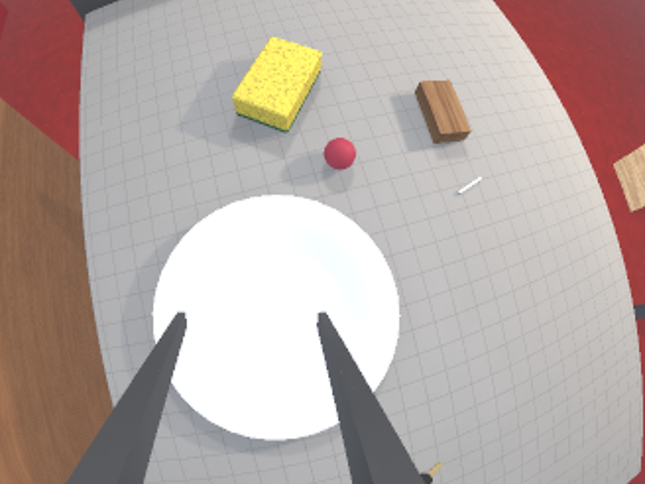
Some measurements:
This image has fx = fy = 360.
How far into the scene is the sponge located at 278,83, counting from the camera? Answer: 14.8 in or so.
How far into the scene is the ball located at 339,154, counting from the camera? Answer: 14.5 in or so.
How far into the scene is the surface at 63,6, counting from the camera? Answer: 55.6 in or so.
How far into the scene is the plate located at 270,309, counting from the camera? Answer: 14.1 in or so.
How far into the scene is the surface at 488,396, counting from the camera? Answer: 14.2 in or so.
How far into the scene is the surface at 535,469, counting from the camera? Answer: 13.5 in or so.
